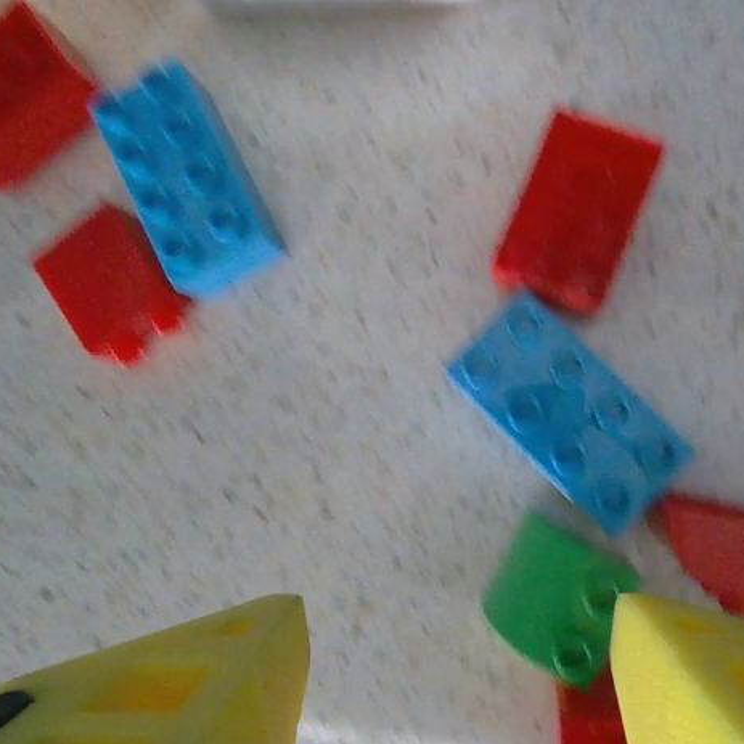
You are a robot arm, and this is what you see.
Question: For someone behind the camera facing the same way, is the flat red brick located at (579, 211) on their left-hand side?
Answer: no

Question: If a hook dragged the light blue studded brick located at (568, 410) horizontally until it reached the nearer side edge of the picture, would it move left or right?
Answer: right

